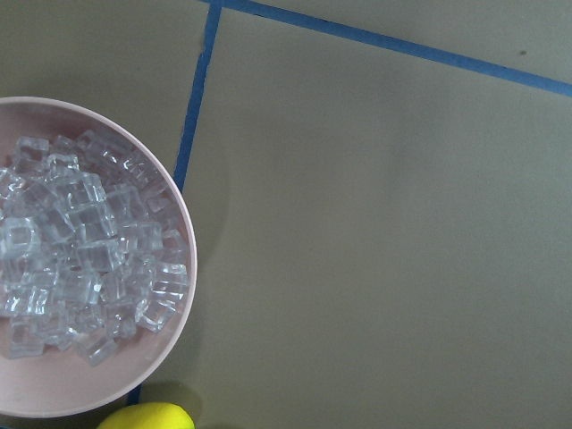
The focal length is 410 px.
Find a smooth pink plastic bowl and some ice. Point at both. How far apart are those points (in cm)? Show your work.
Smooth pink plastic bowl: at (52, 384), depth ≈ 29.3 cm
Ice: at (138, 236), depth ≈ 29.5 cm
Difference in the image plane ≈ 12.2 cm
Depth difference = 29.5 - 29.3 = 0.2 cm
Distance = √(difference in the image plane² + depth difference²) = √(12.2² + 0.2²) = 12.2 cm
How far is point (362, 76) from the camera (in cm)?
34.8
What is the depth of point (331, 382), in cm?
37.2
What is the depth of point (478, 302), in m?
0.372
